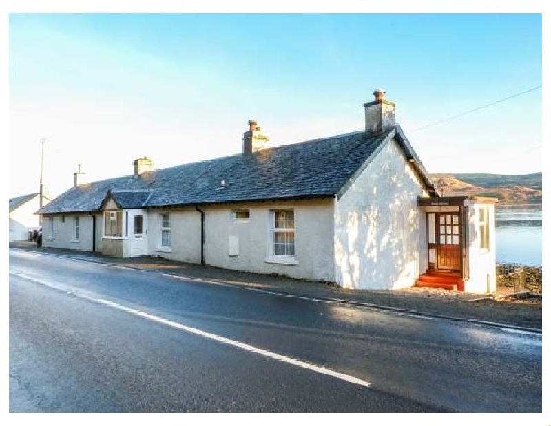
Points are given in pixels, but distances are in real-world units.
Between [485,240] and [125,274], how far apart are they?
49.6 ft

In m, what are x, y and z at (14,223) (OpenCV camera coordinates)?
(-31.36, 1.24, 49.09)

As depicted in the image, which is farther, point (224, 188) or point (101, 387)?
point (224, 188)

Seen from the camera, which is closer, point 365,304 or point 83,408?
point 83,408

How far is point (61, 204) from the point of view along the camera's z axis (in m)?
33.9

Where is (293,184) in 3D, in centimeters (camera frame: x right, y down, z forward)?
(68, -112, 1583)

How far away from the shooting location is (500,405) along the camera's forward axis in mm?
4582

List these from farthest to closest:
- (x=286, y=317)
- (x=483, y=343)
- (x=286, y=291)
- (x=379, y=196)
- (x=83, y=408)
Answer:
(x=379, y=196) → (x=286, y=291) → (x=286, y=317) → (x=483, y=343) → (x=83, y=408)

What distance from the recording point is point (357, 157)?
15.0 meters

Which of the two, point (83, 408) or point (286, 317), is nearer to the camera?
point (83, 408)

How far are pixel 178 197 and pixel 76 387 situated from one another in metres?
17.0

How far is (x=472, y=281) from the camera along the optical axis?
16.3 metres

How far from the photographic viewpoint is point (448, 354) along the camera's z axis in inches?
248

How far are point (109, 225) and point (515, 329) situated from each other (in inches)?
871

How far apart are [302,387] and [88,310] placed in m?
6.26

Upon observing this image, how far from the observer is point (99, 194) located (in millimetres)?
30891

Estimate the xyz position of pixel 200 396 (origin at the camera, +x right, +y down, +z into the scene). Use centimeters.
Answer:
(-88, 214, 478)

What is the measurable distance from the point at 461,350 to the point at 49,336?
7.02 metres

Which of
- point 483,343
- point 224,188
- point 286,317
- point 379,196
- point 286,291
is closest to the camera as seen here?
point 483,343

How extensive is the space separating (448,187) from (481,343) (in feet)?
45.2

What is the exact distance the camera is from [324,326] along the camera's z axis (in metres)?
7.91

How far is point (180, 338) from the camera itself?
7055mm

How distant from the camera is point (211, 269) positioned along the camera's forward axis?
1767 cm
